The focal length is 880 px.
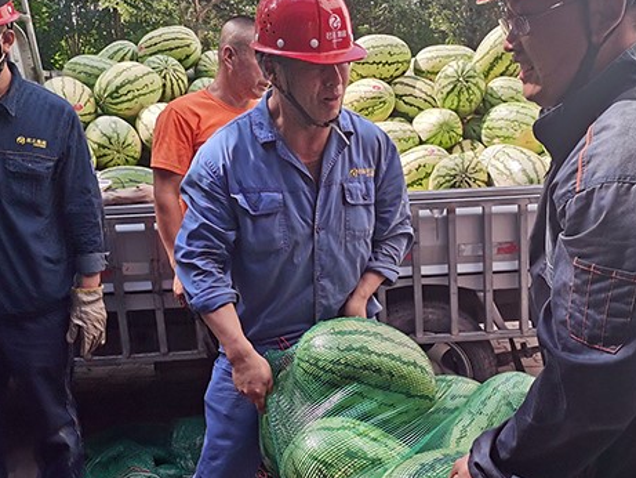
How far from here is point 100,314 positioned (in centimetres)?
363

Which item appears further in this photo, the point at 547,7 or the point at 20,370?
the point at 20,370

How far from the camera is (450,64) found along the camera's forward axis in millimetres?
6091

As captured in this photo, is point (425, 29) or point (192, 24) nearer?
point (192, 24)

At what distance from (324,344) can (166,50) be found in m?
4.38

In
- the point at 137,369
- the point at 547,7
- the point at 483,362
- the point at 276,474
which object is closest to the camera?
the point at 547,7

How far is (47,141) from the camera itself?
3478 millimetres

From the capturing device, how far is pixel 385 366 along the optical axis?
93.6 inches

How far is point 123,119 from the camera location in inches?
228

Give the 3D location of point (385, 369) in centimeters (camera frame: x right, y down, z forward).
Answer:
(18, 36, 237)

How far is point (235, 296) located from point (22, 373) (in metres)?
1.31

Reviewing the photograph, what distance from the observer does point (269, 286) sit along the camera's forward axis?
2.83m

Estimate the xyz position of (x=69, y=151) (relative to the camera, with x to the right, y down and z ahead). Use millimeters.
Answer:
(-974, -343, 3520)

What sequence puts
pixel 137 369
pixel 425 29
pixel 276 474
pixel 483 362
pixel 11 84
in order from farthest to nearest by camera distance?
pixel 425 29
pixel 137 369
pixel 483 362
pixel 11 84
pixel 276 474

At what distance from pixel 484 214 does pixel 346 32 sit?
6.69 feet

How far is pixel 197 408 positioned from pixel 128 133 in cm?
176

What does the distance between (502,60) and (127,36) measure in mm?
11126

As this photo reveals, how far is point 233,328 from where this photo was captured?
264cm

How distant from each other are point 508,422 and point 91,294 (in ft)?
7.51

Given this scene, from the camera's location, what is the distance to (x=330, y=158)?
2874 millimetres

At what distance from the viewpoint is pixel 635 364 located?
1536mm

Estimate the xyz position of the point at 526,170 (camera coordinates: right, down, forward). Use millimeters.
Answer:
(1211, -397, 5062)
